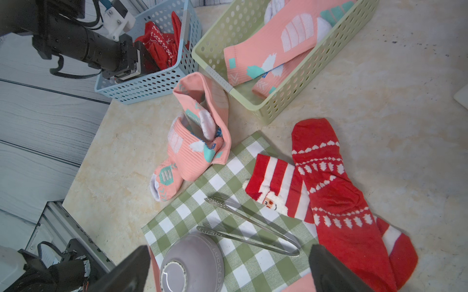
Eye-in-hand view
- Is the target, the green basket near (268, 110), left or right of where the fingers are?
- right
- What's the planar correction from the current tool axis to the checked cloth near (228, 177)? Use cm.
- left 0.7 cm and down 8.6 cm
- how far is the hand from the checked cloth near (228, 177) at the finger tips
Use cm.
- approx. 21.7 cm
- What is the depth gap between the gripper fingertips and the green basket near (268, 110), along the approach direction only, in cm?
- approx. 21.9 cm
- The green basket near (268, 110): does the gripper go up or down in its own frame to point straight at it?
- up
